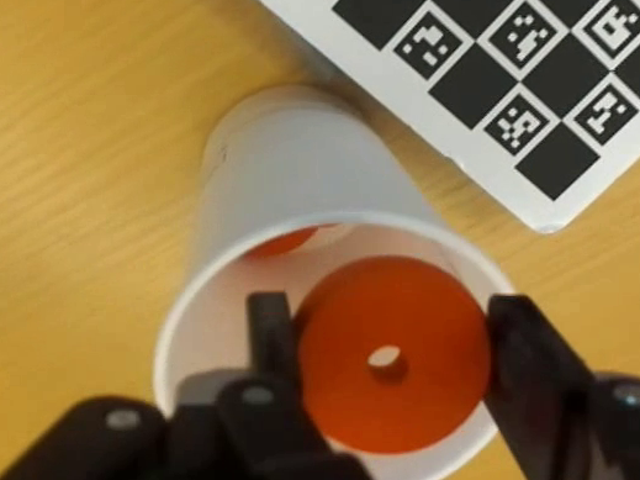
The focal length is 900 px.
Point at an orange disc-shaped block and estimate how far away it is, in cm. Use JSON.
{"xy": [391, 320], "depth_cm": 16.2}
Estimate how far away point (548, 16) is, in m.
0.26
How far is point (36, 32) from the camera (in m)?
0.28
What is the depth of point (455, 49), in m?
0.27
